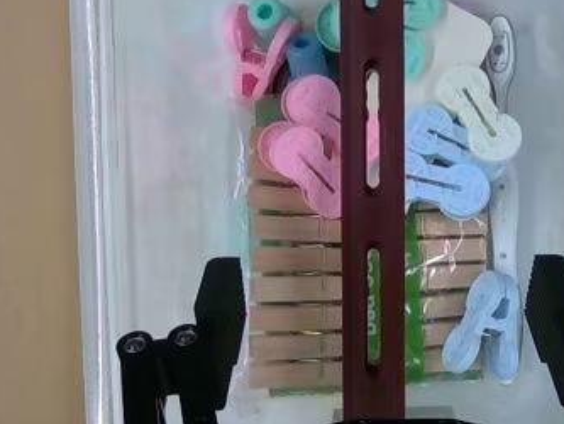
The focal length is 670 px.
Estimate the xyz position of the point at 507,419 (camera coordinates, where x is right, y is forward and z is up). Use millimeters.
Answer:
(122, 349, -112)

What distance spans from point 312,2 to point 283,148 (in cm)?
8.1

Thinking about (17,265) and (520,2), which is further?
(17,265)

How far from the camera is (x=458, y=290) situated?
1.124ft

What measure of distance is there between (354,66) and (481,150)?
5.67 inches

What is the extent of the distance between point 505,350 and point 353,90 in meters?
0.199

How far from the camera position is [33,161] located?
1.413ft

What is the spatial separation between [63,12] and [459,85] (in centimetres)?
25.3

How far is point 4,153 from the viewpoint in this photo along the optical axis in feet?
1.419

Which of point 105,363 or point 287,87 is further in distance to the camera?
point 287,87

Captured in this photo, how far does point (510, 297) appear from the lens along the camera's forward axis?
32.4 centimetres

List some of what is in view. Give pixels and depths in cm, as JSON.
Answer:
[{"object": "bar", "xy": [373, 56], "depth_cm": 18.7}]

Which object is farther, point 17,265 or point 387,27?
point 17,265

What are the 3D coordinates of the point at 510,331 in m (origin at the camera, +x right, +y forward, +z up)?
(0.115, 0.325, -0.060)

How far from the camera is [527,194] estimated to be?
1.091 ft

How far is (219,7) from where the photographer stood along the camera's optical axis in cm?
32.6

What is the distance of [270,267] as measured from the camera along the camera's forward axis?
33.0 centimetres

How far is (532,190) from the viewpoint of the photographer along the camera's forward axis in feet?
1.081
